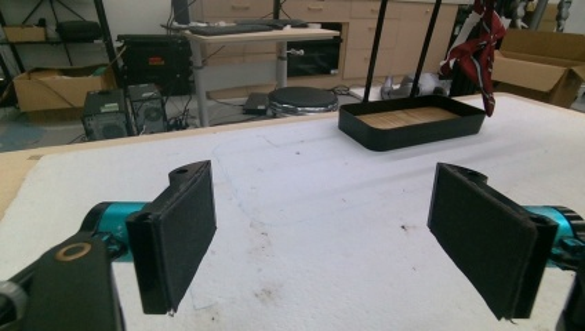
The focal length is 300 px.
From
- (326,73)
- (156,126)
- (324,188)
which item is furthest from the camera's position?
(326,73)

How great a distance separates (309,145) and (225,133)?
118 millimetres

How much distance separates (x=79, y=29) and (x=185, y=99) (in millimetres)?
935

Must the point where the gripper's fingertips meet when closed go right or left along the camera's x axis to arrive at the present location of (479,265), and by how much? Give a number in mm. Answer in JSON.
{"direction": "right", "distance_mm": 41}

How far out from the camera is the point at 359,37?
9.287 feet

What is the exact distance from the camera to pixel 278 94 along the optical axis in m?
1.348

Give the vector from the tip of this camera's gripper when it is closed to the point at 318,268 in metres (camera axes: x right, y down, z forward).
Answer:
(0.008, 0.065, 0.097)

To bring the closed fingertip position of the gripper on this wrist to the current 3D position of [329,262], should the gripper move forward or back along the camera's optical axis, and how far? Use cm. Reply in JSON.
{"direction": "forward", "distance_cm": 10.2}

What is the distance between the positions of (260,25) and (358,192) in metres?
1.624

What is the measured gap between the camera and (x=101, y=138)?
131.2 cm

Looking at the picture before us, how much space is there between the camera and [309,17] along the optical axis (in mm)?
2606

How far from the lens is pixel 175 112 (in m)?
2.404

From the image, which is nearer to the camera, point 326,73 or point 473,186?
point 473,186

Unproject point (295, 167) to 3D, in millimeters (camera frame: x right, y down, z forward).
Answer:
(3, 2, 334)

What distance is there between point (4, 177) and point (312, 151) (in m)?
0.348

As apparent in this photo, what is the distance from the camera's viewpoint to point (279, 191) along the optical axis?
0.958 feet

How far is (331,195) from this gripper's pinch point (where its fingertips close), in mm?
178

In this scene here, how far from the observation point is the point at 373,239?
23.7cm

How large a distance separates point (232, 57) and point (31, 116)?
1469 mm

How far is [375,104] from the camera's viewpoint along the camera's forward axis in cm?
45.8

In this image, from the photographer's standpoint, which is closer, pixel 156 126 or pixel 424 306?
pixel 424 306

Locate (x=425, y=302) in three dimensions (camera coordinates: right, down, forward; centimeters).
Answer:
(8.4, 8.7, 18.9)

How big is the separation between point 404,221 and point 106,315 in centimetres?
24.9

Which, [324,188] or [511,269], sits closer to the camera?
[511,269]

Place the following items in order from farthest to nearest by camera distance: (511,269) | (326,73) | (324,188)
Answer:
(326,73) → (324,188) → (511,269)

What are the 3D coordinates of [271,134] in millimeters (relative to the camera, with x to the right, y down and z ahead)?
(-30, -42, 408)

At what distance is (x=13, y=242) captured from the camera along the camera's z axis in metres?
0.223
